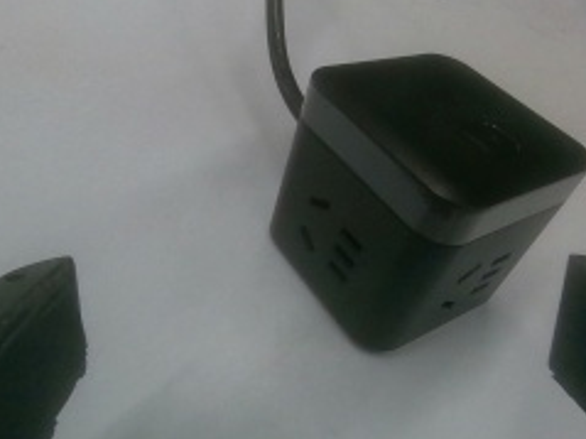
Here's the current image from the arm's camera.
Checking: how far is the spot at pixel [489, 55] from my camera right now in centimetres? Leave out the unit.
32.6
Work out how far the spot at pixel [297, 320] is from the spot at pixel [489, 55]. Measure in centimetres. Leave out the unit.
24.0
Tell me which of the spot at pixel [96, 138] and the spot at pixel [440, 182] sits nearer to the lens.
spot at pixel [440, 182]
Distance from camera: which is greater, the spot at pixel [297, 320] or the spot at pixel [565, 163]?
spot at pixel [297, 320]
